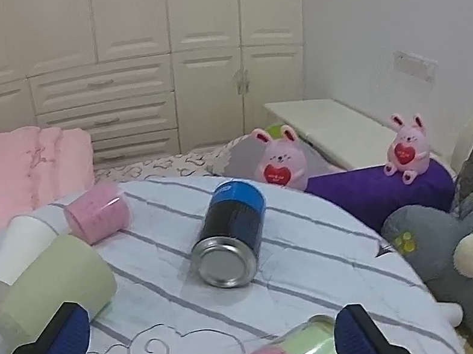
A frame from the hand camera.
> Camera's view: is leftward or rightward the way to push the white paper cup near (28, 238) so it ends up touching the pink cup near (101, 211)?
rightward
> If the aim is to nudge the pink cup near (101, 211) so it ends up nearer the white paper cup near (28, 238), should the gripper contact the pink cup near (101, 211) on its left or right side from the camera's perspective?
right
